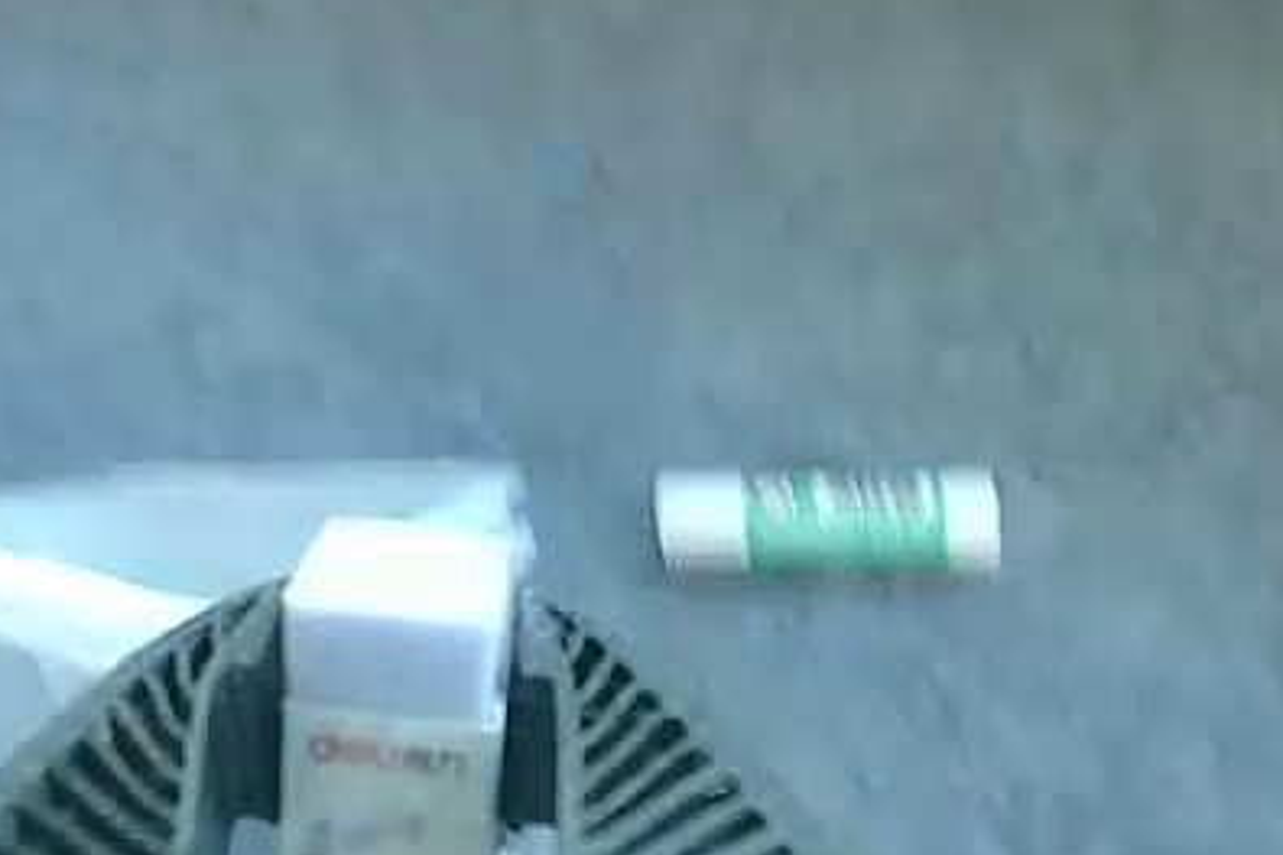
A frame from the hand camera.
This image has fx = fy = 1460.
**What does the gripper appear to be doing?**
It seems to be picking up or moving a white block-shaped item held between its fingers.

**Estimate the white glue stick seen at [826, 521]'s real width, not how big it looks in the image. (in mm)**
26

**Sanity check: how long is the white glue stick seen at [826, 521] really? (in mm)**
82

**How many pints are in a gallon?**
Eight pints

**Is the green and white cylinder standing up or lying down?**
Lying on its side

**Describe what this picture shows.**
A ribbed gripper holds a white block with a printed sleeve above a blue-grey surface, with a green and white tube lying to the right and some pale material at the left.

